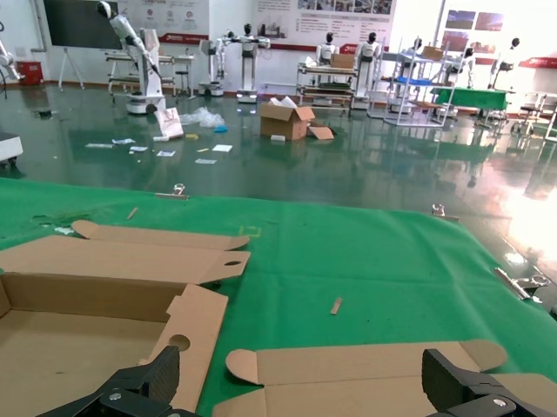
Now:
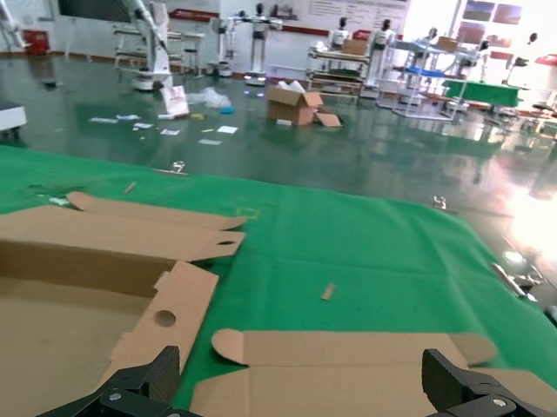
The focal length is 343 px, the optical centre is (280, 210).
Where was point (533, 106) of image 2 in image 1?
[521, 108]
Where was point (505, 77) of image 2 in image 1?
[491, 82]
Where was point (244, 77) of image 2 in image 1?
[236, 96]
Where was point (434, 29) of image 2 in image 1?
[419, 40]
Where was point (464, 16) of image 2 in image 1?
[447, 26]
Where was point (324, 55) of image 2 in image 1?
[313, 70]
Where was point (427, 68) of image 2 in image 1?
[415, 77]
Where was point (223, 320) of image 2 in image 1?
[235, 340]
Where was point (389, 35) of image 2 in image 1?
[375, 47]
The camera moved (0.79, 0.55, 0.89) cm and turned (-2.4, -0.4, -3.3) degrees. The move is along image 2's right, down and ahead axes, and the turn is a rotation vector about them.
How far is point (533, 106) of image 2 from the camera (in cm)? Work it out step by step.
Same point in image 1: (521, 108)
Lens distortion: small
With the camera's turn undone = (521, 108) rotated by (2.4, 0.4, 3.3) degrees = (534, 106)
Shift in x = 534 - 533 = 1 px, too small to triangulate
Estimated depth ~ 523.7 cm
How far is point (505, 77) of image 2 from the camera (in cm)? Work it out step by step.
Same point in image 1: (491, 82)
Lens distortion: small
With the camera's turn undone = (491, 82) rotated by (2.4, 0.4, 3.3) degrees = (505, 78)
Shift in y = 78 - 77 = 1 px, too small to triangulate
Estimated depth ~ 531.8 cm
